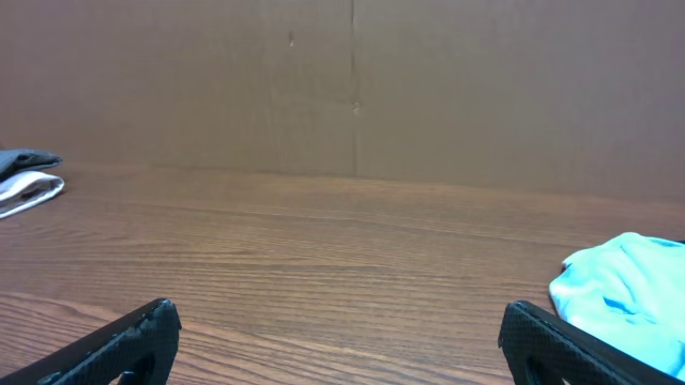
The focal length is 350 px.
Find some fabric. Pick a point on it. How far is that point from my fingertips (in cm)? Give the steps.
Where the fingertips would meet: at (338, 318), depth ≈ 9.5 cm
Fabric: at (29, 187), depth ≈ 55.1 cm
Forward = object depth - fingertip depth = 55.1 - 9.5 = 45.6 cm
Right of the fingertips ≈ -49.7 cm
Down from the fingertips ≈ -4.0 cm
Distance = sqrt(forward^2 + right^2 + down^2) = sqrt(45.6^2 + (-49.7)^2 + (-4.0)^2) = 67.6 cm
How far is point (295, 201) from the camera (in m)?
0.563
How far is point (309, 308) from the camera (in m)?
0.350
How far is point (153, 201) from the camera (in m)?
0.572
